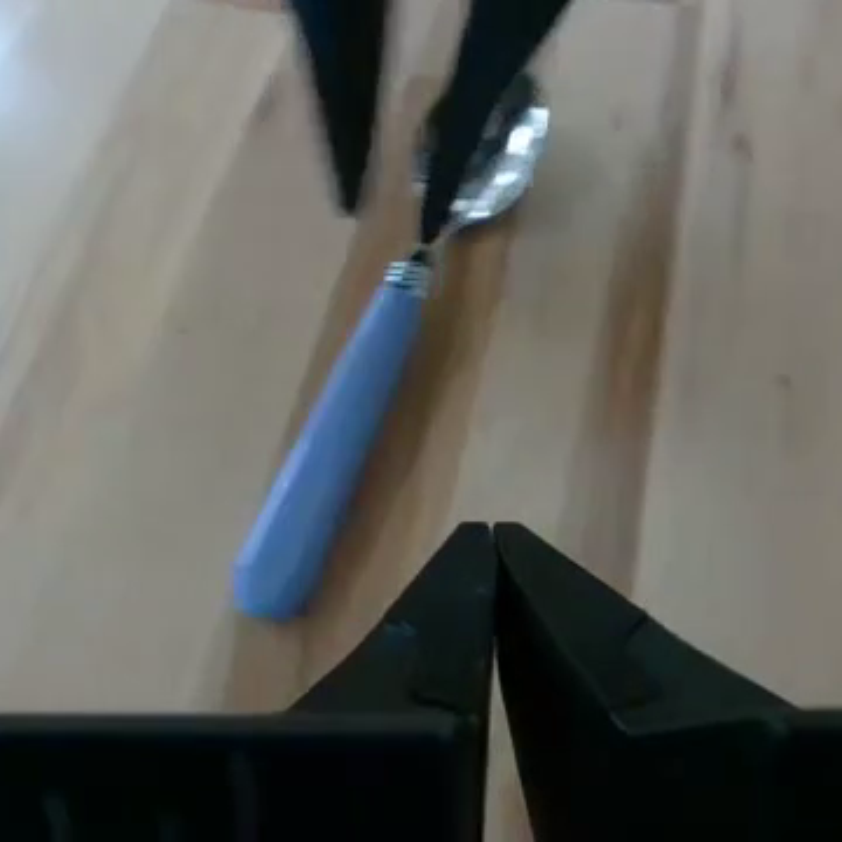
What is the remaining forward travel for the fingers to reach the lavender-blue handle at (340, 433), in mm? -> 71mm.
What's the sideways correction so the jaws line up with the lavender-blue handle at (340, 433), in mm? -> 31mm left.
